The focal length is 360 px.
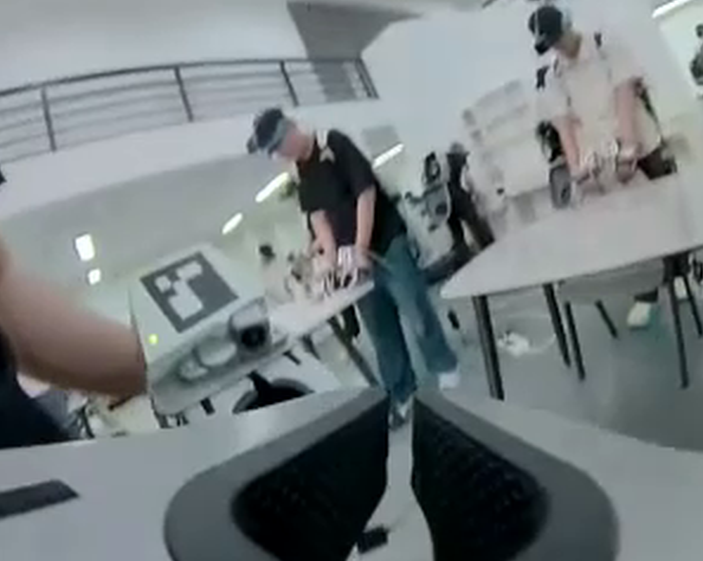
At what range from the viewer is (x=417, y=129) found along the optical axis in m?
4.872

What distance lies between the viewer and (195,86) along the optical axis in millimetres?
3884

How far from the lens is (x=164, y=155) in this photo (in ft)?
12.214

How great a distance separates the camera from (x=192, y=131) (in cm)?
388.6

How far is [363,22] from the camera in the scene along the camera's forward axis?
18.526 ft

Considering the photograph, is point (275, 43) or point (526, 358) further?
point (275, 43)

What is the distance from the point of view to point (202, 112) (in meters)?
3.940

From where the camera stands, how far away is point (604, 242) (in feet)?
2.480

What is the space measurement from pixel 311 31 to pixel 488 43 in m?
3.016

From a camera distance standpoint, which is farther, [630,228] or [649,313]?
[649,313]

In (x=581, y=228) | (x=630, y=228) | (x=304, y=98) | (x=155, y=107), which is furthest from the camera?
(x=304, y=98)

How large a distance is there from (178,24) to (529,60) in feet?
14.984

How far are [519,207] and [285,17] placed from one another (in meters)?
4.620

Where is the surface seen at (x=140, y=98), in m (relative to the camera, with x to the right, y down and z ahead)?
(-2.485, -1.965, 3.544)

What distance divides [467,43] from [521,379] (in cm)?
412.6

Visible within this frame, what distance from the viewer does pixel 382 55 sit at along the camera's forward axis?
480.6 cm

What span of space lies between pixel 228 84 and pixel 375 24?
3587 mm

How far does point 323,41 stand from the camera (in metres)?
5.114

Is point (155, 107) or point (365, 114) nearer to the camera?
point (155, 107)

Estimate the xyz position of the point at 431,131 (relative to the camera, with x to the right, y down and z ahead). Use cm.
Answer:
(112.6, -212.8, 471.3)

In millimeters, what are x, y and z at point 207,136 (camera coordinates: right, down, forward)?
(-1767, -1658, 3969)

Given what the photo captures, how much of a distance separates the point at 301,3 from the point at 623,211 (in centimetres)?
622.3

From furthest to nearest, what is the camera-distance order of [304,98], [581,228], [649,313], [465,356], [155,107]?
[304,98], [155,107], [465,356], [649,313], [581,228]
